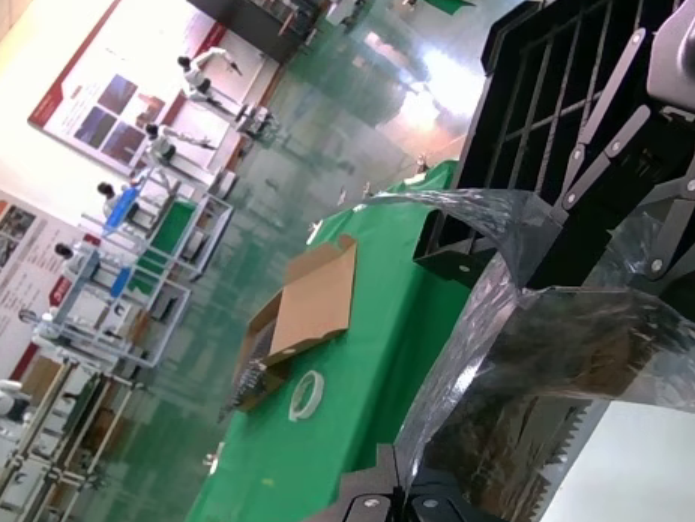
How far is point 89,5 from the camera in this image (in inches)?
290.77

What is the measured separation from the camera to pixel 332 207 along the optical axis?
4.244 m

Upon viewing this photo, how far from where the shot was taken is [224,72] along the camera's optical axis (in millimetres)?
7688

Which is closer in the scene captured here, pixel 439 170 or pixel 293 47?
pixel 439 170

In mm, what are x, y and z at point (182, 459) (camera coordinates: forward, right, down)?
(4383, -1205, 1455)

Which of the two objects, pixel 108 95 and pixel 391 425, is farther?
pixel 108 95

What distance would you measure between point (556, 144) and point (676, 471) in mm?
289

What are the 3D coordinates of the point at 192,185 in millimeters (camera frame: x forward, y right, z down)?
(7140, -1851, -914)

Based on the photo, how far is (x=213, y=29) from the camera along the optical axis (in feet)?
26.144

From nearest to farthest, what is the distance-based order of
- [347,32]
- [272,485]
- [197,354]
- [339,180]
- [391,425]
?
[391,425] → [272,485] → [339,180] → [197,354] → [347,32]

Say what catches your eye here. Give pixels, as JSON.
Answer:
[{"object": "graphics card", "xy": [571, 357]}, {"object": "bag", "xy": [481, 408]}]

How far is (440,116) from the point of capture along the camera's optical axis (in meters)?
3.347

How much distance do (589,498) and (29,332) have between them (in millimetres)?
7547

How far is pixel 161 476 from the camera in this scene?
15.058 feet

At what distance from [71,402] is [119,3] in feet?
16.100

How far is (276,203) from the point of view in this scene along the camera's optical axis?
5.609 m

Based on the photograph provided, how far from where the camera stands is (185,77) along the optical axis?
728.0 centimetres

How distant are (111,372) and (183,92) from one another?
3.615m
